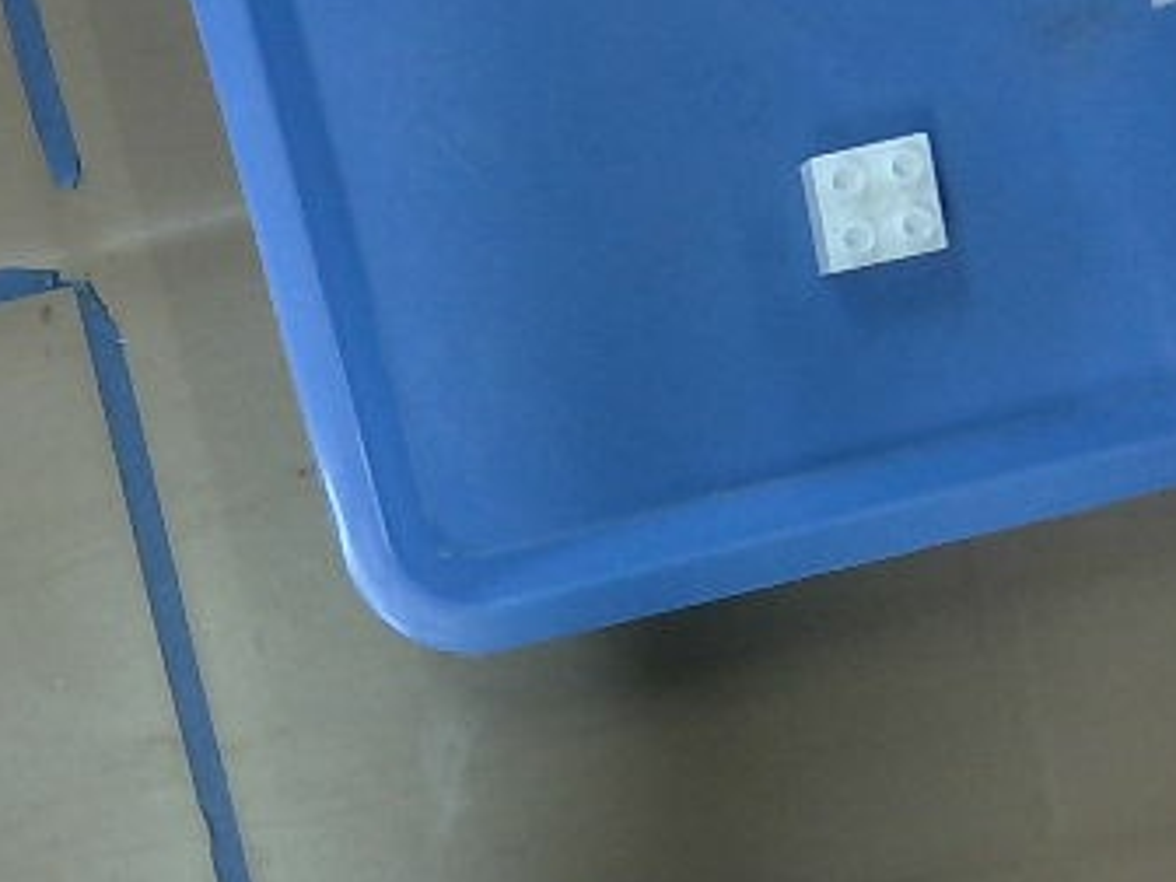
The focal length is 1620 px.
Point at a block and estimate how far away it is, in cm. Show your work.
Pixel: (876, 208)
Edges: (812, 216), (936, 192)
Apparent size = sqrt((936 - 812)^2 + (216 - 192)^2) = 126 px
Physical size: about 3.5 cm
Depth = focal length * physical size / apparent size = 1620 * 3.5 / 126 = 45.0 cm
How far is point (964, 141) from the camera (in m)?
0.46
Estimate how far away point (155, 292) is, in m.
0.47
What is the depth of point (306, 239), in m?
0.45
